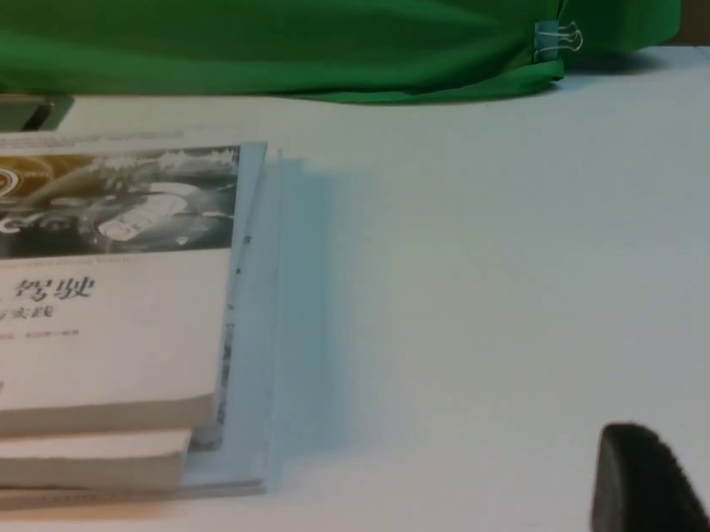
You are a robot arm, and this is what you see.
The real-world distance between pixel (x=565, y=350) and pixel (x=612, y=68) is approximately 321 mm.
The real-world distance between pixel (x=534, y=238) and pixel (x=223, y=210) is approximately 148 mm.
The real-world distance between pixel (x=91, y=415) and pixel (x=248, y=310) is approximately 86 mm.
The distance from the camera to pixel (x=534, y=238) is 370 mm.
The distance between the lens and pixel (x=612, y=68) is 549 mm.
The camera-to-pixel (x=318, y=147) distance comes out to 468 mm.
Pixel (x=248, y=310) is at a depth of 312 mm.
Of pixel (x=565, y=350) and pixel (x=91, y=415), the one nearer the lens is pixel (x=91, y=415).
